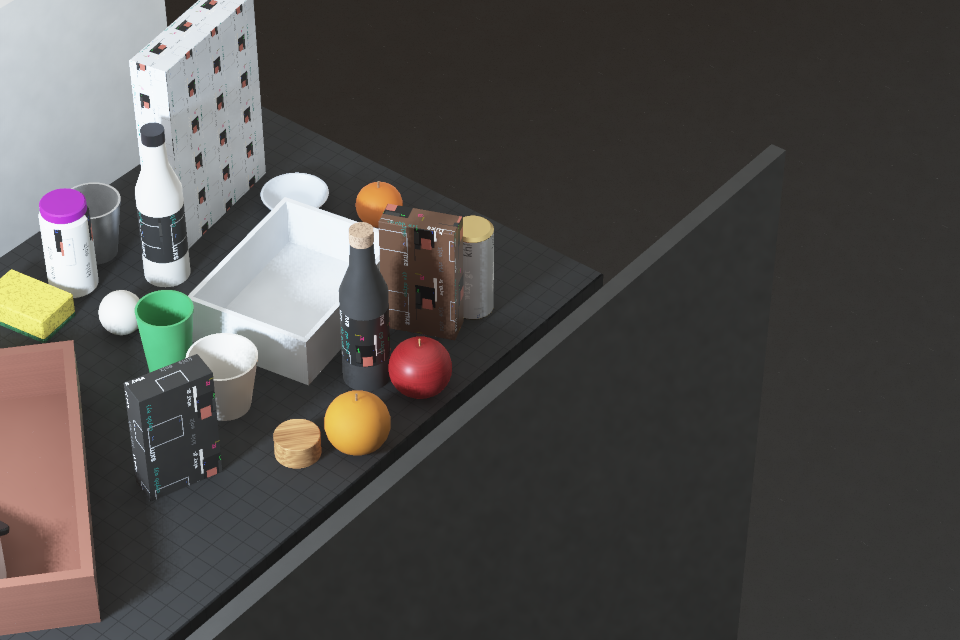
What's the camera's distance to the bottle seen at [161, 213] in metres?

Approximately 3.12 m.

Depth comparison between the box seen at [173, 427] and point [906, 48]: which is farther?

Point [906, 48] is more distant.

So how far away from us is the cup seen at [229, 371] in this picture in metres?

Maybe 3.04 m.

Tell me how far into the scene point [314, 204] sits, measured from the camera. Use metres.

It's 3.32 m away.

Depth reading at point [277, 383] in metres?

That's 3.06 m.

